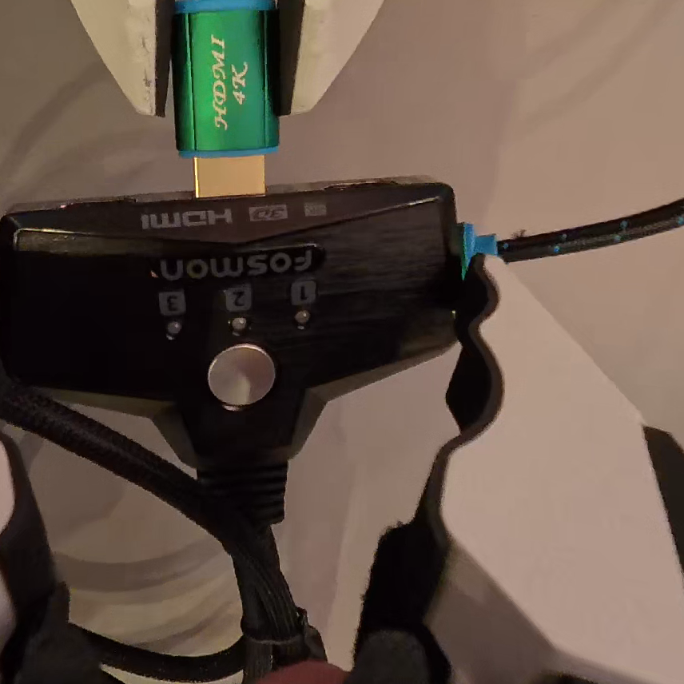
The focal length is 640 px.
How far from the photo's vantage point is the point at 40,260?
4.43 inches

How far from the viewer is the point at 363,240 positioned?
13.0cm

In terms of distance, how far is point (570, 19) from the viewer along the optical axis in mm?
288

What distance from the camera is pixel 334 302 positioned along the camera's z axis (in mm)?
132

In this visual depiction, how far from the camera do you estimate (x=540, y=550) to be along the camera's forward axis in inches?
3.00

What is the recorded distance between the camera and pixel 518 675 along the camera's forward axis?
70 millimetres

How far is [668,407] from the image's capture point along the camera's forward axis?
284mm

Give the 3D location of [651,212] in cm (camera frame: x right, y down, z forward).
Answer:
(6.9, -3.1, 16.4)

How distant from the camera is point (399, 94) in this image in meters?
0.273

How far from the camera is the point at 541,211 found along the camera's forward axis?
28.0 cm
